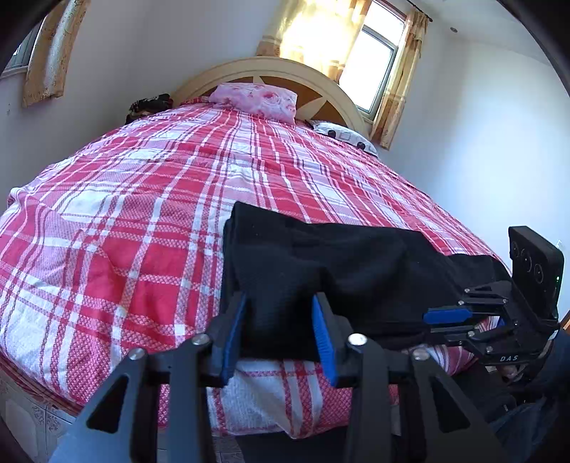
Would you say the curved headboard at (270,69) or the bed at (142,213) is farther from the camera?
curved headboard
Would you say the pink pillow at (256,99) or the spot at pixel (253,183) is farther from the camera?
pink pillow at (256,99)
Would you say the spot at pixel (237,371) or the spot at pixel (332,94) is farther from the camera?
spot at pixel (332,94)
Would you say the spot at pixel (309,318) or the spot at pixel (395,206) is farther from the camera?
spot at pixel (395,206)
Would you say the spot at pixel (323,401) or the spot at pixel (373,113) is farther from the camera?
spot at pixel (373,113)
Can you measure the spot at pixel (237,371) to the curved headboard at (270,69) in centimetres?
196.6
So how far is the bed at (142,213) from the spot at pixel (309,318) in centimetres?
16.8
